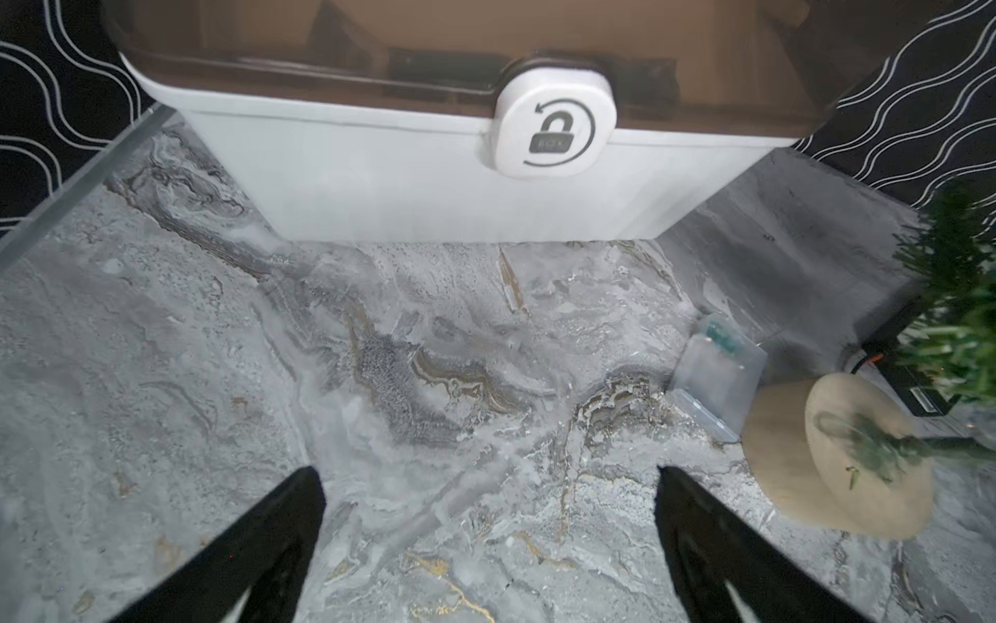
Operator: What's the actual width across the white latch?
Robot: 50 mm.
